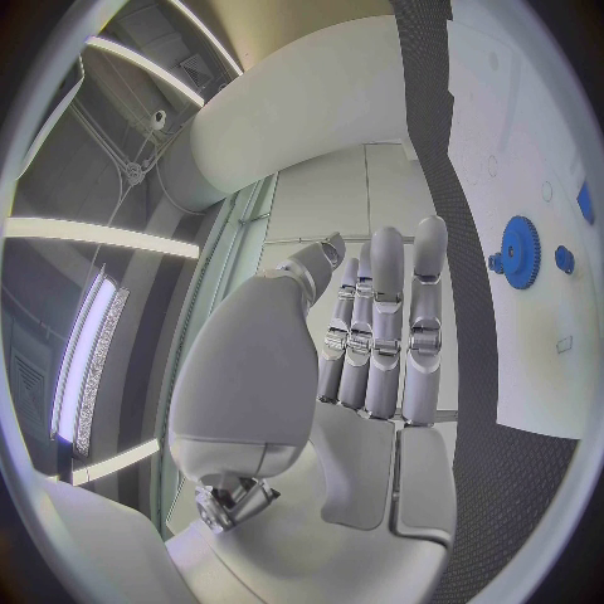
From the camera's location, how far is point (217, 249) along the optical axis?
5.298 ft

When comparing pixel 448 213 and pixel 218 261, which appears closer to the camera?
pixel 448 213

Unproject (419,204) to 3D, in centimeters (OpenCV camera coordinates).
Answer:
(77.1, -54.2, 92.2)

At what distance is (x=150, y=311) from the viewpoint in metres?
1.257

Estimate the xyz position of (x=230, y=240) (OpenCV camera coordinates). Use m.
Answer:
(-0.820, -0.574, 1.753)

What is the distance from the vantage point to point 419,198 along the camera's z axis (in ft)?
3.046

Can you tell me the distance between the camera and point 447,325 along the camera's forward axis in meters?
0.765

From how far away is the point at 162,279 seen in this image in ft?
4.464

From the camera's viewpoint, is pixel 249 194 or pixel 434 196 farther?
pixel 249 194

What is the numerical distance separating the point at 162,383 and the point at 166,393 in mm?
84

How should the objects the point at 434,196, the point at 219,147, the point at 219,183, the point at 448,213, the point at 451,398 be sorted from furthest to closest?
the point at 219,183
the point at 219,147
the point at 451,398
the point at 434,196
the point at 448,213

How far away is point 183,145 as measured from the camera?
0.942 meters

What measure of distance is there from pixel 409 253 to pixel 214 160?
1.472 m

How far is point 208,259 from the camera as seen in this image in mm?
1548

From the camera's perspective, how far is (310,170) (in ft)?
4.361

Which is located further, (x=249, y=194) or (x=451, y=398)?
(x=249, y=194)

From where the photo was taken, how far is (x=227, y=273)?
1.671 m

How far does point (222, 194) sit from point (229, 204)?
1.010 feet

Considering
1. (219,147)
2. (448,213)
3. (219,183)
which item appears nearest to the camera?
(448,213)

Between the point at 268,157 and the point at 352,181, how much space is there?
0.634 meters

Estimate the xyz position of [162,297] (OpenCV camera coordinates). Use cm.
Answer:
(-140.4, -6.1, 135.8)

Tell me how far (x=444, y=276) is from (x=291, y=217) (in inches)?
44.32

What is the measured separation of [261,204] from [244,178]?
0.609 metres
